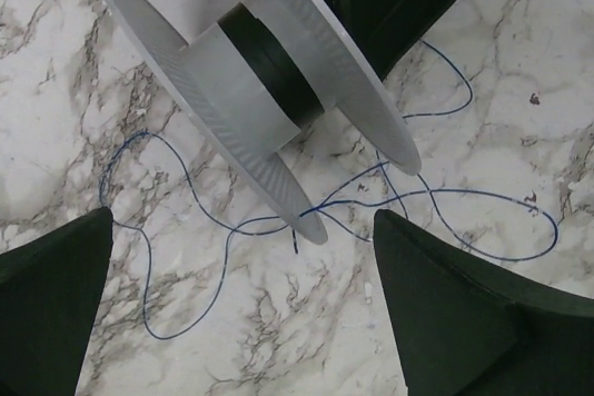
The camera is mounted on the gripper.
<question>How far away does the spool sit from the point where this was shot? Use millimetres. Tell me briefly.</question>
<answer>The distance from the camera to the spool is 210mm.</answer>
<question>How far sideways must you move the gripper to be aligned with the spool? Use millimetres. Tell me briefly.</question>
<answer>The left-right offset of the spool with respect to the end effector is 15mm right.</answer>
